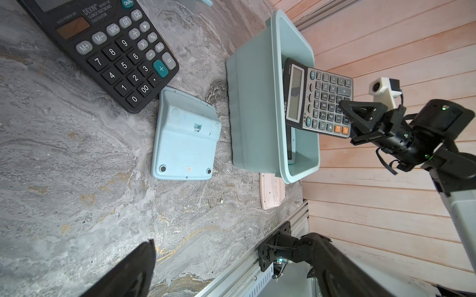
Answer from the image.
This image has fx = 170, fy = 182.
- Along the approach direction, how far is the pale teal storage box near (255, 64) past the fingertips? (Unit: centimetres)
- 28.9 cm in the pointing direction.
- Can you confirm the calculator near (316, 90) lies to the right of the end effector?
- yes
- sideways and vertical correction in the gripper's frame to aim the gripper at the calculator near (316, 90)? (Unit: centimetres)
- Go 18.2 cm right and 3.6 cm up.
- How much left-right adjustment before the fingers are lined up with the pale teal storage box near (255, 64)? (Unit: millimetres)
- Close to 41 mm right.
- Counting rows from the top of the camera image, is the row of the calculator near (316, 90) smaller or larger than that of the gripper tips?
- The row number is smaller for the calculator near (316, 90).
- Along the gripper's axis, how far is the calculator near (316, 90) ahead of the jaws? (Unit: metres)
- Roughly 0.322 m ahead of the tips.
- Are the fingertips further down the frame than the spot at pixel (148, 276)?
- No.
